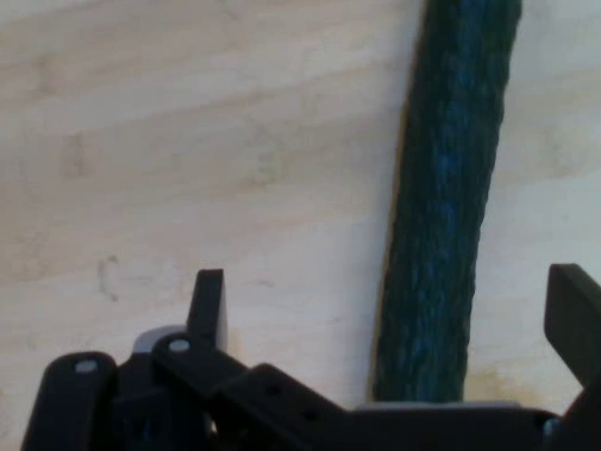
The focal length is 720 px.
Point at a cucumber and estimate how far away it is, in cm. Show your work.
Pixel: (455, 112)
Edge pixels: (404, 132), (495, 146)
Apparent size = sqrt((495 - 404)^2 + (146 - 132)^2) = 92 px
True size: about 3.8 cm
Distance from the camera = focal length * true size / apparent size = 720 * 3.8 / 92 = 29.7 cm
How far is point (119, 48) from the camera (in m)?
0.38
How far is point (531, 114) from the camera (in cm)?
32.6
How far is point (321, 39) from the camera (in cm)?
35.7
